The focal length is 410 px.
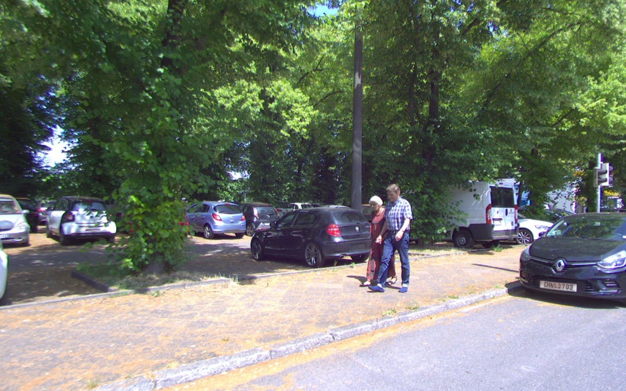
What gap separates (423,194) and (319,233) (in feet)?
13.8

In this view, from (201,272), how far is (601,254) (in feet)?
24.3

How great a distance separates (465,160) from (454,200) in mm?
1954

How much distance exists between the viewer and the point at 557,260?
6581mm

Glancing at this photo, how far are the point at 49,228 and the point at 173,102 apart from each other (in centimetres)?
1125

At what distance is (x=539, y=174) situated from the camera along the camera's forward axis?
17847 millimetres

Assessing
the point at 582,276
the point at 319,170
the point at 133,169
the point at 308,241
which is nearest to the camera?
the point at 582,276

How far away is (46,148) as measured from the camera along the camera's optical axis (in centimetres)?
3404

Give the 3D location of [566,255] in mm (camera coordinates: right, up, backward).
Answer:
(4118, -938, -6651)

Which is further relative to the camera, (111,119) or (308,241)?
(308,241)

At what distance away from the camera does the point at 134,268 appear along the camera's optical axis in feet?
23.0

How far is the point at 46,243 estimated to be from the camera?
44.0 ft

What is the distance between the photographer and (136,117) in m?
7.67

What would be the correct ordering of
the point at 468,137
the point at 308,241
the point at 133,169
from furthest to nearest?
1. the point at 468,137
2. the point at 308,241
3. the point at 133,169

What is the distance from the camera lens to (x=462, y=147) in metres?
12.6

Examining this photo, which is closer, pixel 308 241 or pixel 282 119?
pixel 308 241

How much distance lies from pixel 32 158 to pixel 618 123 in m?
37.5

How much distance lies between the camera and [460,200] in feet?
44.5

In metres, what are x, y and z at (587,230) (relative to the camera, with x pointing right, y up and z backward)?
(5.65, -0.69, -8.43)

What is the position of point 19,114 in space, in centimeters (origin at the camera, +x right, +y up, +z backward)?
(-2131, 568, -2961)

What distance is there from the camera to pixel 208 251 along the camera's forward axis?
41.8 ft

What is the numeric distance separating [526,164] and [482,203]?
6.86m

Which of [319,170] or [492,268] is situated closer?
[492,268]
